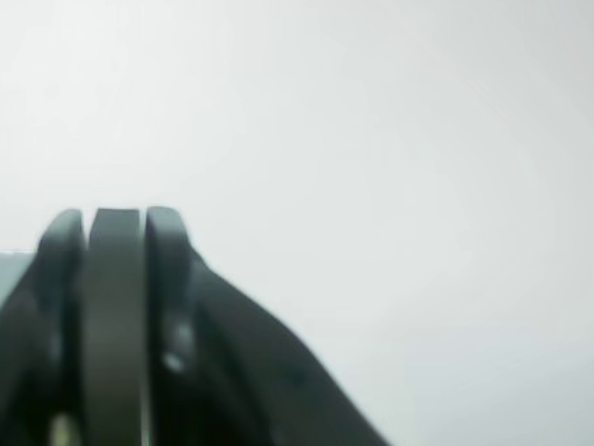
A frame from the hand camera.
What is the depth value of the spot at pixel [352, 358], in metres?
0.202 m
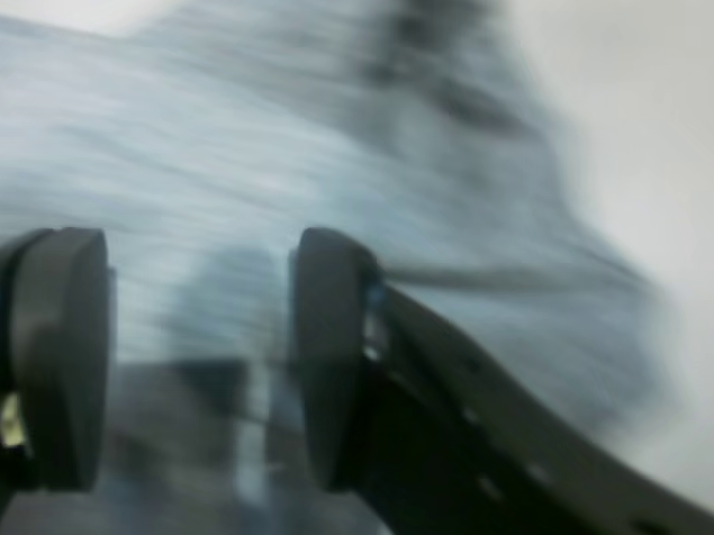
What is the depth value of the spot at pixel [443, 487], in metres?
0.073 m
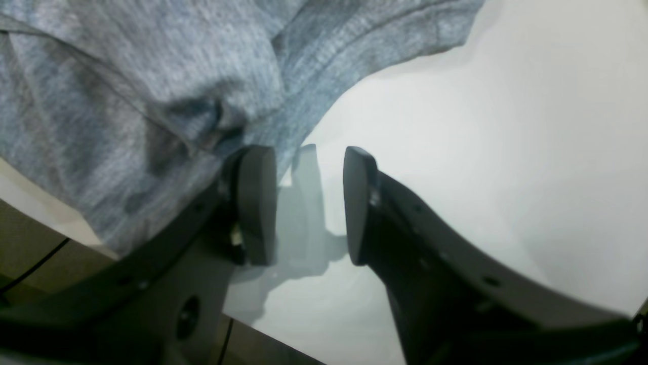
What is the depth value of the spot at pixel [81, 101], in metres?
0.119 m
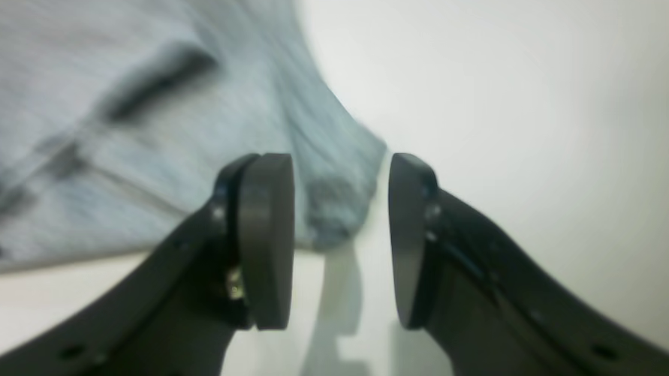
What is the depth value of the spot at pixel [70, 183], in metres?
0.209 m
